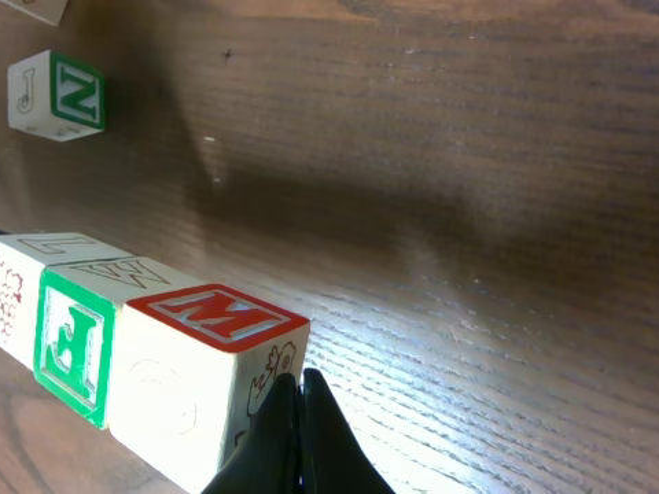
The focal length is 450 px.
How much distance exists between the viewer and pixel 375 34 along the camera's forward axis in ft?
0.514

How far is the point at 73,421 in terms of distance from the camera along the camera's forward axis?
0.212 metres

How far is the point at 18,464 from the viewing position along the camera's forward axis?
22.7 centimetres

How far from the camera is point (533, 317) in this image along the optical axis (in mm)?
138

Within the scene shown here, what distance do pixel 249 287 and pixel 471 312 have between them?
0.082 metres

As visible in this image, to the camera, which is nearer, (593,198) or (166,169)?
(593,198)

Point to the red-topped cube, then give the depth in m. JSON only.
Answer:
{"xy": [201, 360], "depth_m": 0.081}

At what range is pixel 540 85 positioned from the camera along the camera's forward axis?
5.43 inches

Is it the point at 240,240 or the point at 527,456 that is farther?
the point at 240,240

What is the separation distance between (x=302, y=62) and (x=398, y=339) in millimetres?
107

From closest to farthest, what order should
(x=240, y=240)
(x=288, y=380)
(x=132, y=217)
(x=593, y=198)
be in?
(x=288, y=380), (x=593, y=198), (x=240, y=240), (x=132, y=217)

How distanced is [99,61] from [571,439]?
0.244 meters

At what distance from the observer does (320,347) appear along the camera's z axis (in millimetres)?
163

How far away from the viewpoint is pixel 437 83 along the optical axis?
0.488 ft

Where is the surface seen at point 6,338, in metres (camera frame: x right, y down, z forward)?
(-0.086, 0.024, 0.110)

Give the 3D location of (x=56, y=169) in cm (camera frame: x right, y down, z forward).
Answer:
(-14.1, -4.0, 21.8)

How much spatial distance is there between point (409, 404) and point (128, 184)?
15.2cm

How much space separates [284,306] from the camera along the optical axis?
168mm
